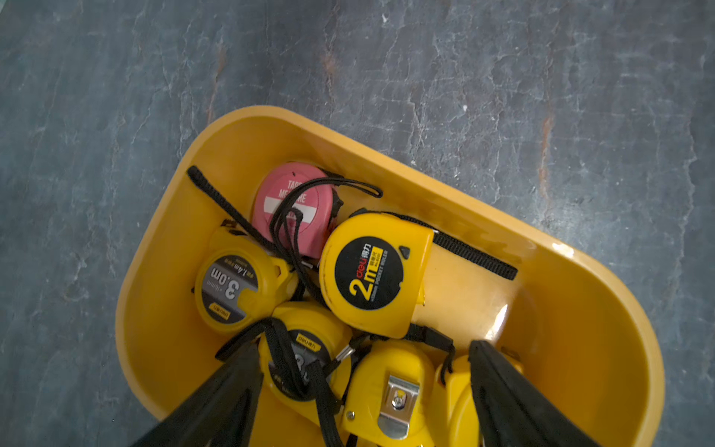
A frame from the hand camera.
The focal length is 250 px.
Input: Is the spot at (349, 336) out past 250mm from the camera?
Output: No
Input: Identify whichever of the spot at (450, 16) and the spot at (374, 322) lies farther from the camera.
Output: The spot at (450, 16)
Input: Less than 460mm from the camera: is that where the spot at (91, 62) is?
Output: Yes
Input: Is the spot at (203, 94) in front of the spot at (641, 129), as seen from the camera?
Output: No
Input: Find out if the spot at (538, 344) is farther than 80mm from the camera
Output: Yes
